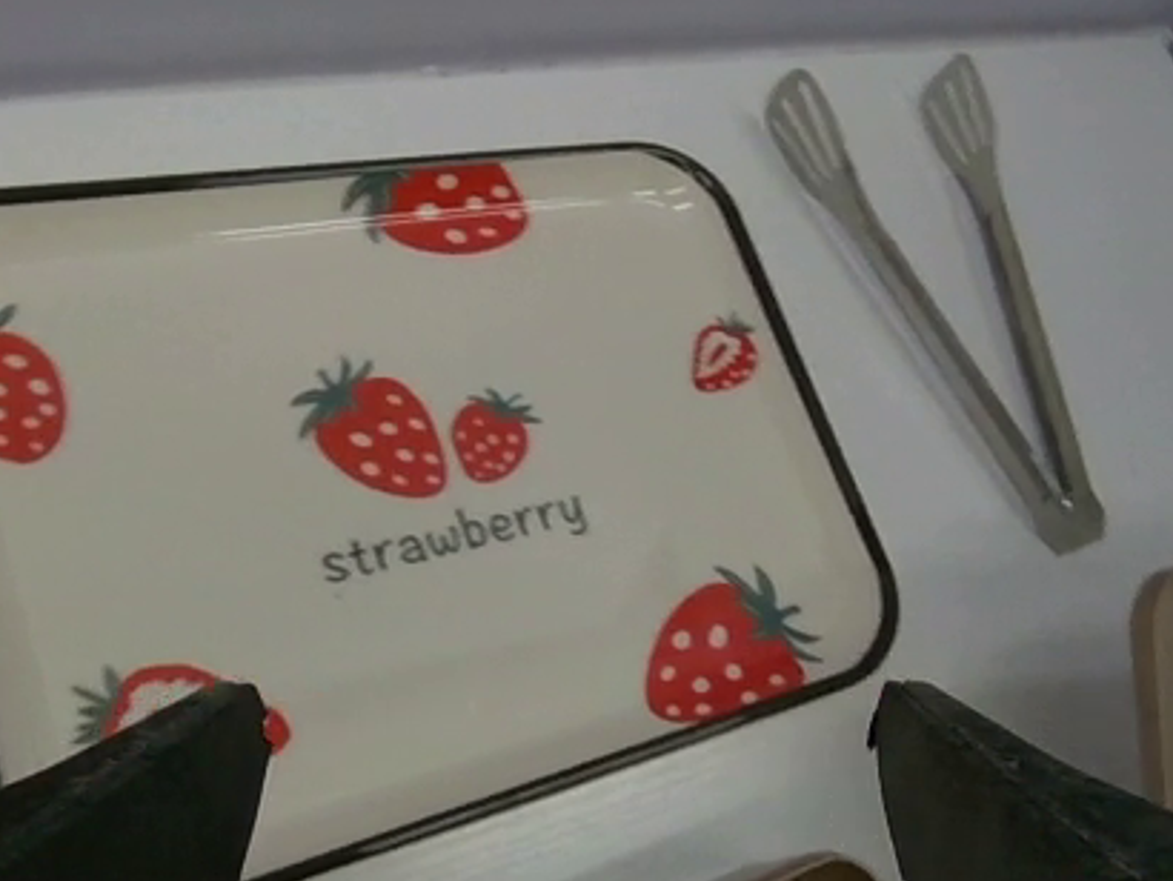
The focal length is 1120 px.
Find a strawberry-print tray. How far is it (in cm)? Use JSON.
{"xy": [447, 453], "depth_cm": 44.2}
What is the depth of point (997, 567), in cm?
52.9
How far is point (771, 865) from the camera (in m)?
0.439
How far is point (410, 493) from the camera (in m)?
0.431
